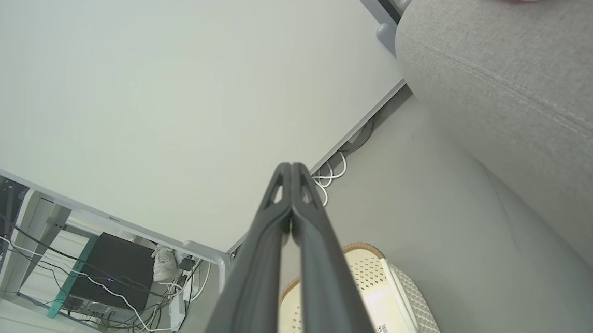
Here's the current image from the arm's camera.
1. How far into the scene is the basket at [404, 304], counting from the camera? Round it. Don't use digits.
Thirty-four centimetres.
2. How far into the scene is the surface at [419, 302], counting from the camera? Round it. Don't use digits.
Forty centimetres.
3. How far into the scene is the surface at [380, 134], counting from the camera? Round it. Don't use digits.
Seventy-eight centimetres.
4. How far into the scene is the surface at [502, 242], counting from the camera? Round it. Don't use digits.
Forty-three centimetres.
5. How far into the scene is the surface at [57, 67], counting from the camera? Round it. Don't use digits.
Fifty-four centimetres.
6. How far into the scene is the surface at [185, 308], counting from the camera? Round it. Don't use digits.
One hundred twenty-two centimetres.
